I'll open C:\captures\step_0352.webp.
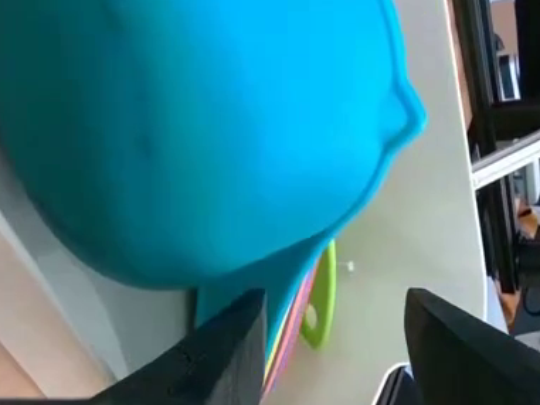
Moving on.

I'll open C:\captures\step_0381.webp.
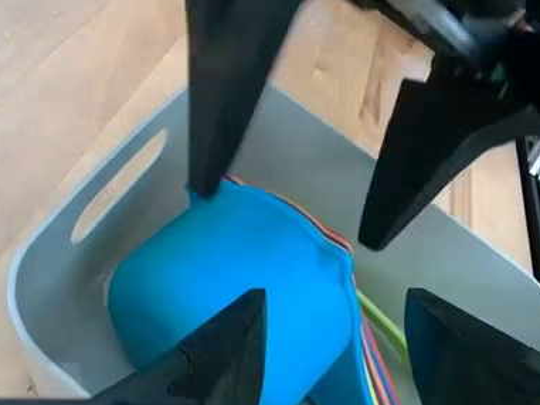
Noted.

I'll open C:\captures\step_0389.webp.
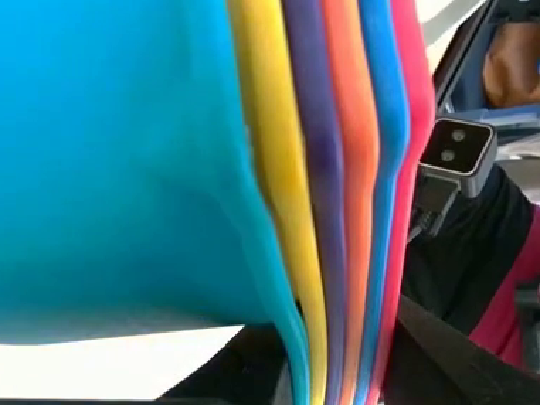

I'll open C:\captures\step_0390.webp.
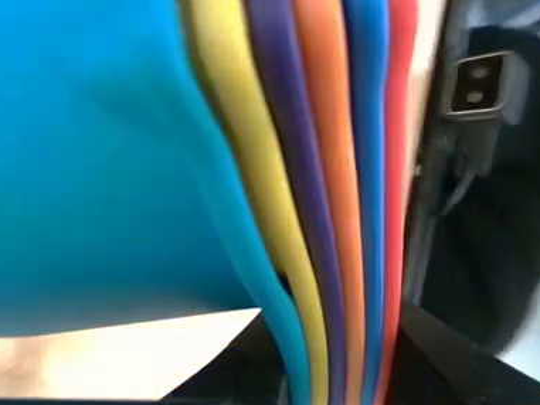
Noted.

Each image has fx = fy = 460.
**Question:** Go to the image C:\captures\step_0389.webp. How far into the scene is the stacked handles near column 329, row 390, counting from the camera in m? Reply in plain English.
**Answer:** Depth: 0.083 m.

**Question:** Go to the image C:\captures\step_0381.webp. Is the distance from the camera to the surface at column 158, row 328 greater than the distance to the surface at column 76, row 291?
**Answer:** nope

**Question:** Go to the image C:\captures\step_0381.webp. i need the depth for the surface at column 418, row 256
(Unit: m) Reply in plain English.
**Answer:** The depth is 0.223 m.

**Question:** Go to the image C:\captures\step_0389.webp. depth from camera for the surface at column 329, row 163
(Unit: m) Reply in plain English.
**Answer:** 0.063 m.

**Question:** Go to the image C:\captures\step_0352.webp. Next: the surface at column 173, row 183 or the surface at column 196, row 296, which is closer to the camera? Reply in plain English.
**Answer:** Going with the surface at column 173, row 183.

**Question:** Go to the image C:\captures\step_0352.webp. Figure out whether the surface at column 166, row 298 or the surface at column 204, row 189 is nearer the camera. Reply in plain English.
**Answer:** The surface at column 204, row 189 is nearer.

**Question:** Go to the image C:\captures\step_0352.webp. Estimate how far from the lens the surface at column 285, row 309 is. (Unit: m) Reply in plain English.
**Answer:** Maybe 0.130 m.

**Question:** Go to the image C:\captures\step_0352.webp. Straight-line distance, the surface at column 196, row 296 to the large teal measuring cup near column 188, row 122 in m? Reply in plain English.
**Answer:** About 0.105 m.

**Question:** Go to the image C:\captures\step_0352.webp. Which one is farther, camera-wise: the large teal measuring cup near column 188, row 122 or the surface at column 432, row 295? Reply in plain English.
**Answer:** Farther: the surface at column 432, row 295

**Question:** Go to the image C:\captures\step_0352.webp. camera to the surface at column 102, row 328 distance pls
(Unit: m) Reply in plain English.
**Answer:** The camera is 0.138 m from the surface at column 102, row 328.

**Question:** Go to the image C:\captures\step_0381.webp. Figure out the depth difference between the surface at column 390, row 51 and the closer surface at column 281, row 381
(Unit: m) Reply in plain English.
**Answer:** The gap is 0.320 m.

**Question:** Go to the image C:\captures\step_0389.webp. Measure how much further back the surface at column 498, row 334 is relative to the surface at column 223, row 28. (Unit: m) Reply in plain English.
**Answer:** by 0.585 m

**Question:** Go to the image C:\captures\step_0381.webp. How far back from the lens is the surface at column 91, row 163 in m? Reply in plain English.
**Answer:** 0.235 m.

